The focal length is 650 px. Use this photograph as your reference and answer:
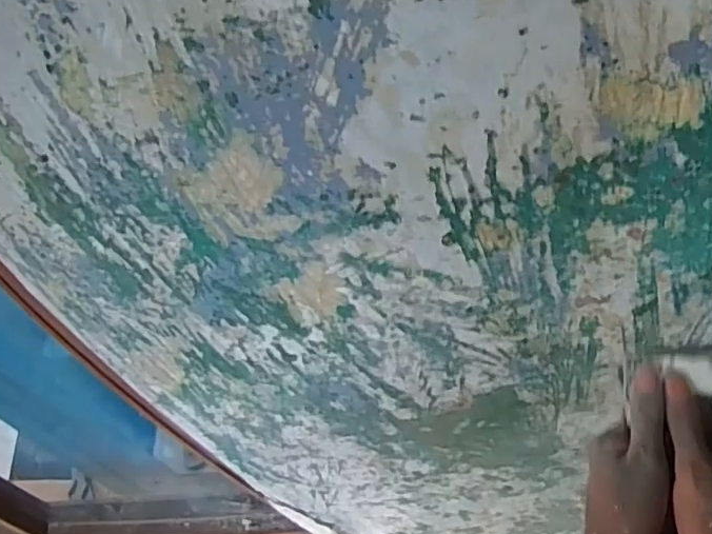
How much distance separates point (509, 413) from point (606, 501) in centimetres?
10.0

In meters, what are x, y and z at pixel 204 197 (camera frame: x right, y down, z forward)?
(-0.067, -0.030, 0.277)

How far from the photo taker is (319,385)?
396 millimetres

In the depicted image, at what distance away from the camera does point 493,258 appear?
298 mm

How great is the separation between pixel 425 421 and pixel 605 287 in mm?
170

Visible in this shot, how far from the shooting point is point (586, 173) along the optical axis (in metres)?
0.253

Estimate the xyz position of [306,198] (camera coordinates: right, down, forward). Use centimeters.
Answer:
(-2.2, -2.8, 27.5)

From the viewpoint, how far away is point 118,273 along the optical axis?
31.9 cm

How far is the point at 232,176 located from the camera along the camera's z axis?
26.8cm

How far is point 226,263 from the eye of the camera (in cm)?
31.0

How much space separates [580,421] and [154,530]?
23.81 inches

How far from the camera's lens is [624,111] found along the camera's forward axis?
22.7 cm

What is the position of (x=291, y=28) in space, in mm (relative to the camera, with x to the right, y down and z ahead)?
(-26, -80, 214)

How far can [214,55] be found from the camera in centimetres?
22.3

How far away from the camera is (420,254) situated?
298 mm

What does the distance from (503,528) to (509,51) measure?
0.540 metres

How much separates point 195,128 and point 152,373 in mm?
197
